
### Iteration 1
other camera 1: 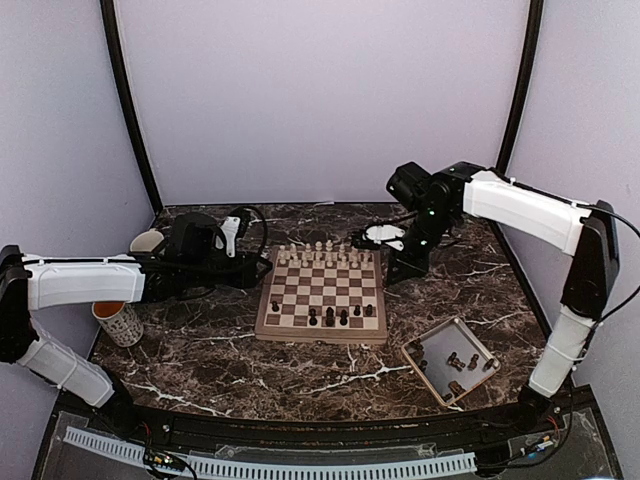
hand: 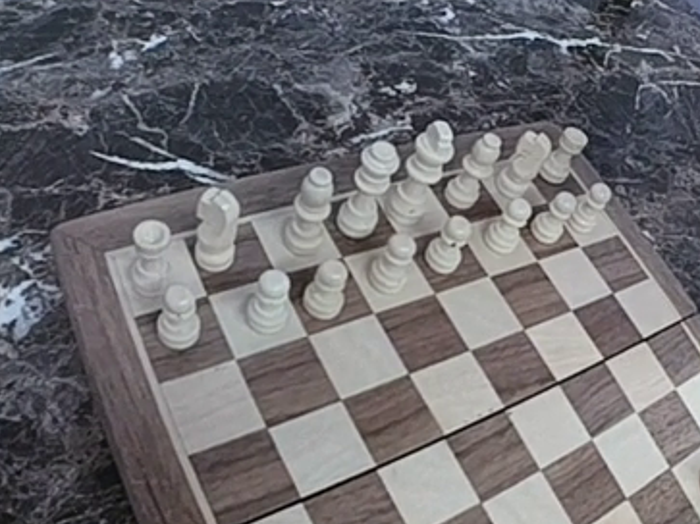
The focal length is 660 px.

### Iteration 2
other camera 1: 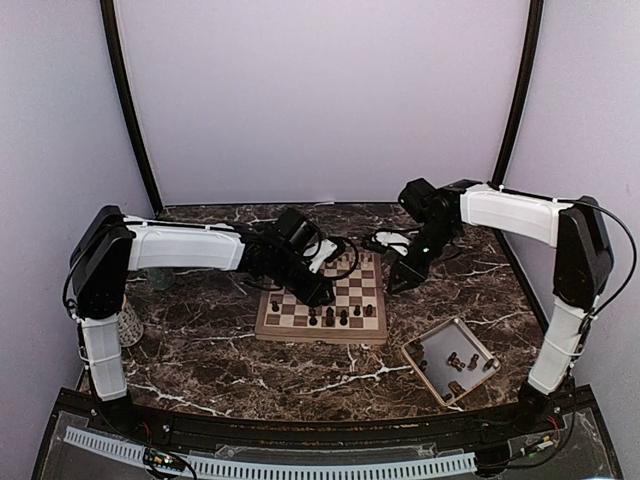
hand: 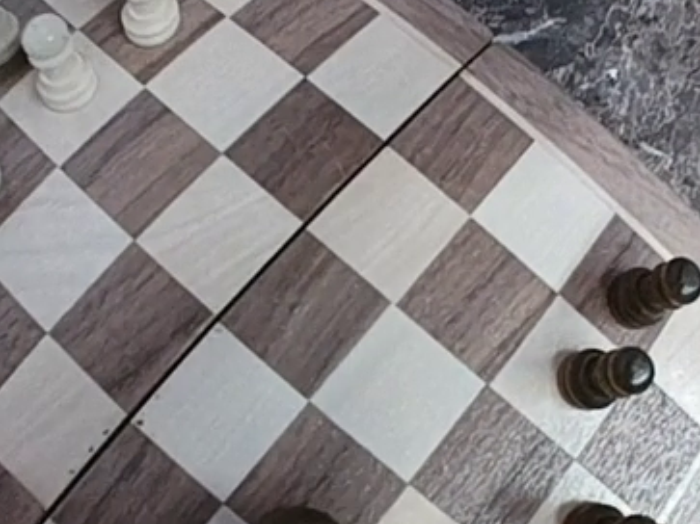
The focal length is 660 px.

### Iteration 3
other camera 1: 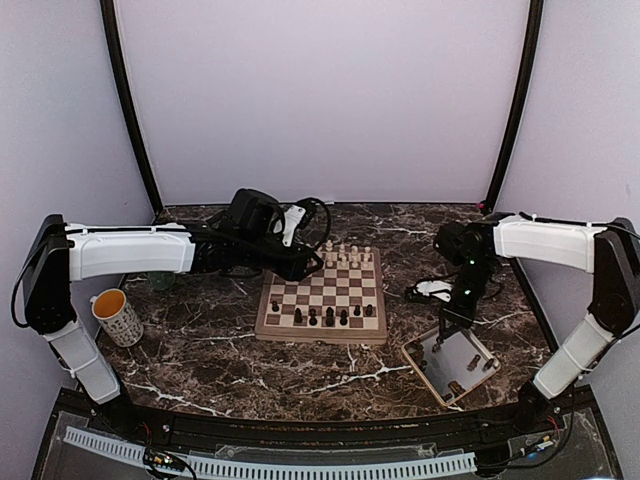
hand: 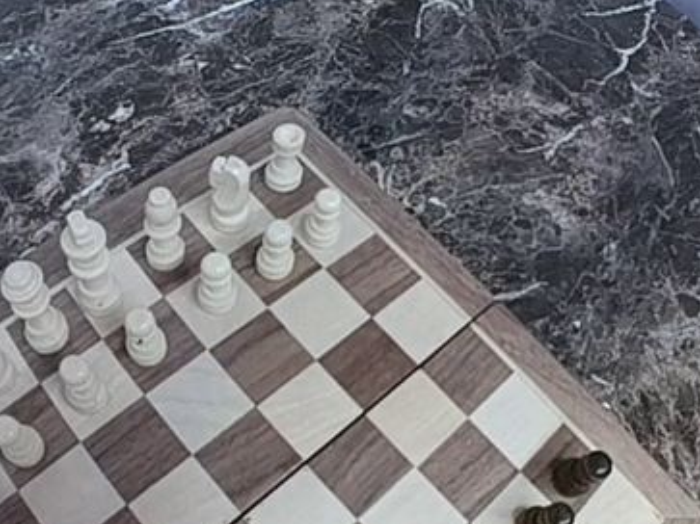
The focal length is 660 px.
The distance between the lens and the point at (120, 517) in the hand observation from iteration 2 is 0.14 meters.
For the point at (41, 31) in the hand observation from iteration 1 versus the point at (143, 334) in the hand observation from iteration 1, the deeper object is the point at (41, 31) in the hand observation from iteration 1.
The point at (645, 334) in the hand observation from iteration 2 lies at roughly 0.16 meters from the camera.
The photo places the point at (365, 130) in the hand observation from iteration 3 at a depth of 0.36 meters.
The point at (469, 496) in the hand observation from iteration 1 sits 0.23 meters from the camera.
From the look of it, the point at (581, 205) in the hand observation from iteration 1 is 0.33 meters from the camera.
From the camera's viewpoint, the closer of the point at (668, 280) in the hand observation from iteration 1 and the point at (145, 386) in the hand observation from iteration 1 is the point at (145, 386) in the hand observation from iteration 1.
